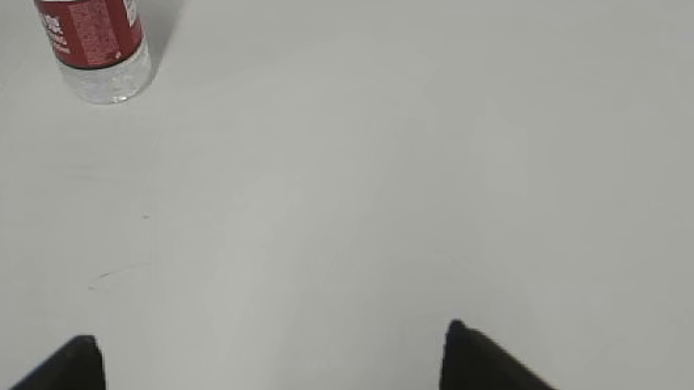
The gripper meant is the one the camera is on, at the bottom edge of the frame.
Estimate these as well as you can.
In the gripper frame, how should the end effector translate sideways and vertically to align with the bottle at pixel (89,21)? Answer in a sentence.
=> The gripper should go 106 mm to the left and 31 mm up.
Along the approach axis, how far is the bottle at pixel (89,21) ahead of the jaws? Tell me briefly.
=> Approximately 318 mm.
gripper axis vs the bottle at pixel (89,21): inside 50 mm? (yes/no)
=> no
